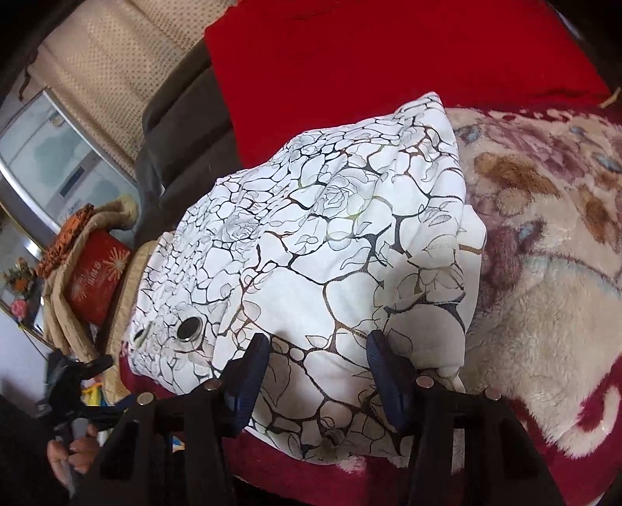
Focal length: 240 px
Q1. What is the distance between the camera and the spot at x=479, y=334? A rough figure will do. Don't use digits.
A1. nine centimetres

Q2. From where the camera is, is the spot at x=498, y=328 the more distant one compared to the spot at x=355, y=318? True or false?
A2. false

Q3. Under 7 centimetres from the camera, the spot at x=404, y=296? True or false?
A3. false

